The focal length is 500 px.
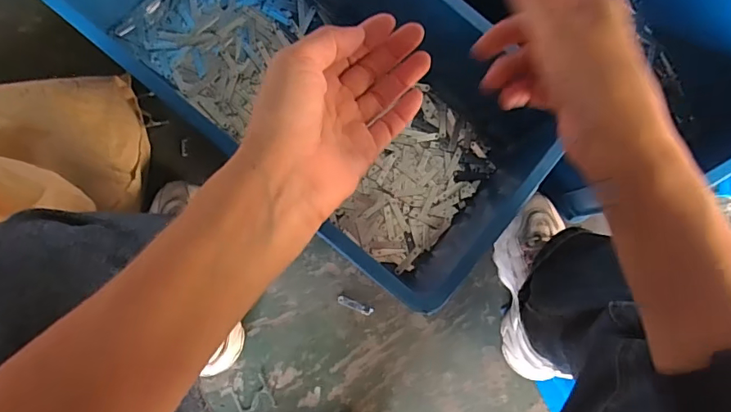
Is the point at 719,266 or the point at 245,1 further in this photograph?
the point at 245,1

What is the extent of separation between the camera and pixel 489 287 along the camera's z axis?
2.415ft

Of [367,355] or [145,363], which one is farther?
[367,355]

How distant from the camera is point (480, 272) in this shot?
737mm

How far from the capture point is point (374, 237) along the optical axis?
2.367 ft

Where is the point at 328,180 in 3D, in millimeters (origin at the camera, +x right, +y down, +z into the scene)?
(-17, -11, 230)

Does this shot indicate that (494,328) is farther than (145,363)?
Yes

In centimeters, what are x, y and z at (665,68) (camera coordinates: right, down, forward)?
(46.4, -21.2, 77.4)

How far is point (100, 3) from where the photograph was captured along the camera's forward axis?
2.212 feet

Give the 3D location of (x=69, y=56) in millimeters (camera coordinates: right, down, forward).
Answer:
(-454, -228, 773)

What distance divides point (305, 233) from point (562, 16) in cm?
15.3

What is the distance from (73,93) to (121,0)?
15.5cm

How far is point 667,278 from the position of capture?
0.746ft

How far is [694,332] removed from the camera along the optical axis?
22.1 centimetres

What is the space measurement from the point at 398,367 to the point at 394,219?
0.698 ft

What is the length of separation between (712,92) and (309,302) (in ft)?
2.181

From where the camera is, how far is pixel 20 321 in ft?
0.791

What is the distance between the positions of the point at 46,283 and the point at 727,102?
0.848 metres

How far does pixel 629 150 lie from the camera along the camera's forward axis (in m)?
0.216

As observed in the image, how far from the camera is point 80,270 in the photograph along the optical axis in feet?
0.868

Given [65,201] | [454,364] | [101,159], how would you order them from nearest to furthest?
1. [65,201]
2. [101,159]
3. [454,364]

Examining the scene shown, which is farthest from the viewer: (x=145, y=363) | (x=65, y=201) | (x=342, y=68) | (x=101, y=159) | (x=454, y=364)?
(x=454, y=364)

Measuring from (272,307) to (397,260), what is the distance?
192 mm
